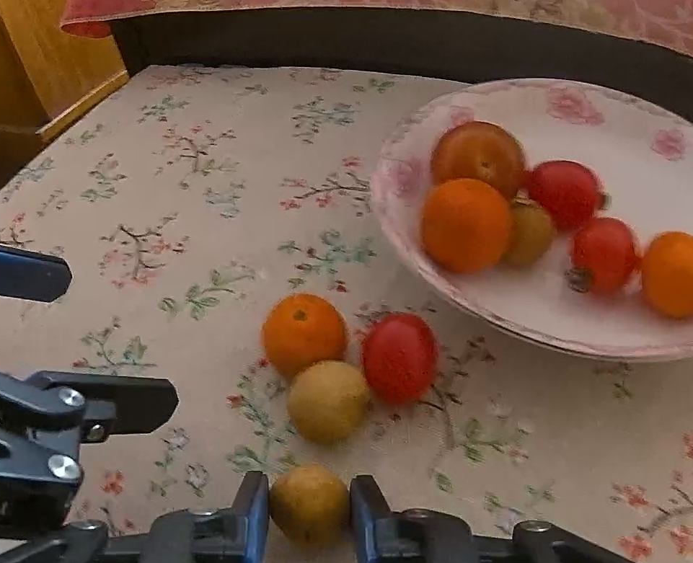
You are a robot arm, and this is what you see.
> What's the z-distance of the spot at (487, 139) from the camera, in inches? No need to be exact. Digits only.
8
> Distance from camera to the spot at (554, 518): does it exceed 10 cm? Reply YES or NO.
YES
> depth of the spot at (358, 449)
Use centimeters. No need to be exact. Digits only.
18
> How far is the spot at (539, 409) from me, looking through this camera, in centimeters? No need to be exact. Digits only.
18
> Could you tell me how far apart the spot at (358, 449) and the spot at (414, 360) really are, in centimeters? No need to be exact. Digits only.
4
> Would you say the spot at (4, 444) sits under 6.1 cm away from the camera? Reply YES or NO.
NO
